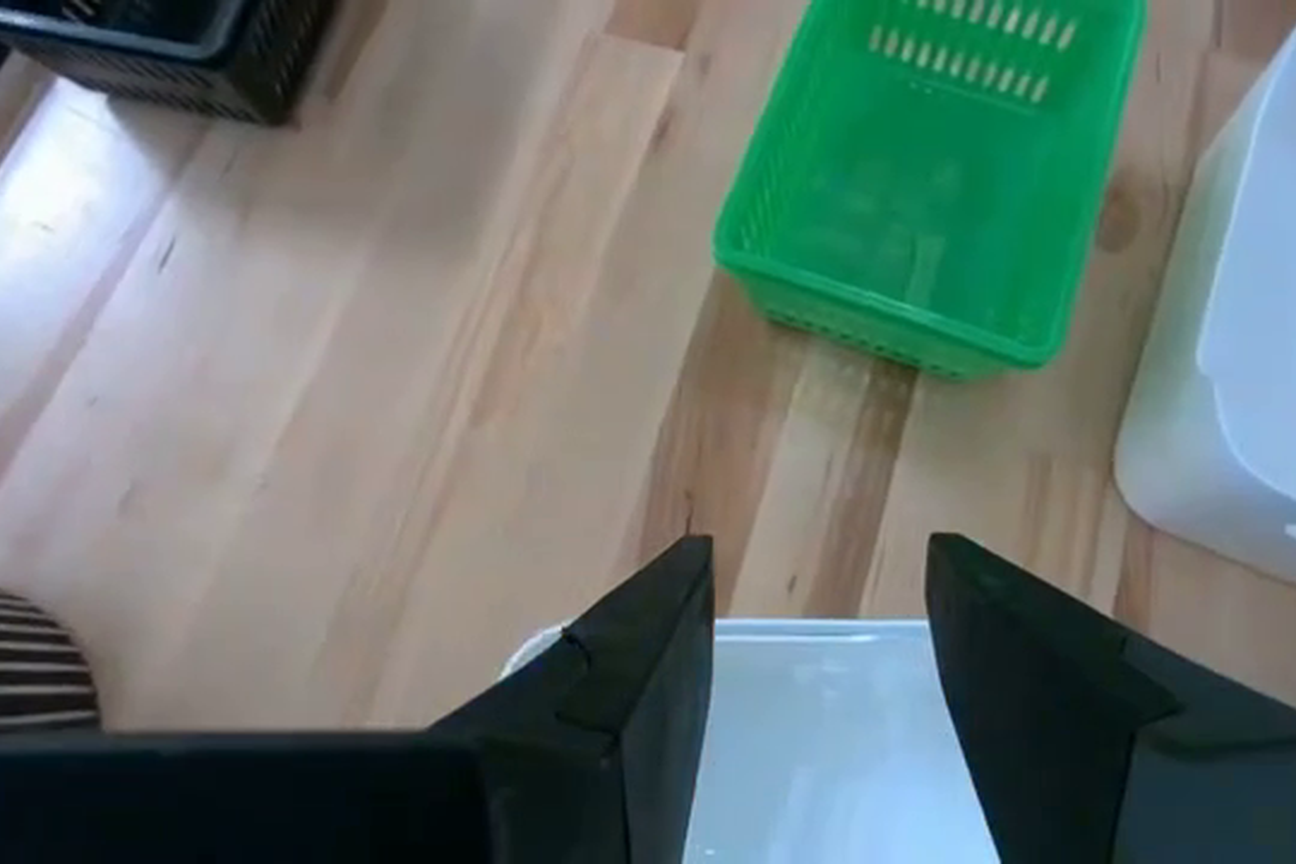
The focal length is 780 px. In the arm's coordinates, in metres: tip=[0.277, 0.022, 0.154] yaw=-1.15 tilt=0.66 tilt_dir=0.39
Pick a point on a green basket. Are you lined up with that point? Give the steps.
Green basket: pixel (910, 212)
Where the gripper would land if lowered straight down: (778, 643)
Gap right in the picture ≈ 0.056 m
Gap up in the picture ≈ 0.171 m
Picture right, in the arm's axes = (cos(yaw), sin(yaw)) = (cos(-1.15), sin(-1.15)) = (0.408, -0.913)
Picture up, in the arm's axes = (-sin(yaw), cos(yaw)) = (0.913, 0.408)
Move = gap right × picture right + gap up × picture up = 0.056 × (0.408, -0.913) + 0.171 × (0.913, 0.408) = (0.179, 0.019) m
Goal = tip + move = (0.277, 0.022) + (0.179, 0.019) = (0.456, 0.041) m
Distance to move = √(0.179² + 0.019²) = 0.180 m
Lined up (within 0.02 m)? 0.180 ≥ 0.02, so no
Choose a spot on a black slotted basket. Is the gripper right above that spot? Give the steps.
Black slotted basket: pixel (212, 58)
Where the gripper would land if lowered straight down: (778, 643)
Gap right in the picture ≈ -0.202 m
Gap up in the picture ≈ 0.197 m
Picture right, in the arm's axes = (cos(yaw), sin(yaw)) = (cos(-1.15), sin(-1.15)) = (0.408, -0.913)
Picture up, in the arm's axes = (-sin(yaw), cos(yaw)) = (0.913, 0.408)
Move = gap right × picture right + gap up × picture up = -0.202 × (0.408, -0.913) + 0.197 × (0.913, 0.408) = (0.097, 0.265) m
Goal = tip + move = (0.277, 0.022) + (0.097, 0.265) = (0.374, 0.287) m
Distance to move = √(0.097² + 0.265²) = 0.282 m
Lined up (within 0.02 m)? 0.282 ≥ 0.02, so no
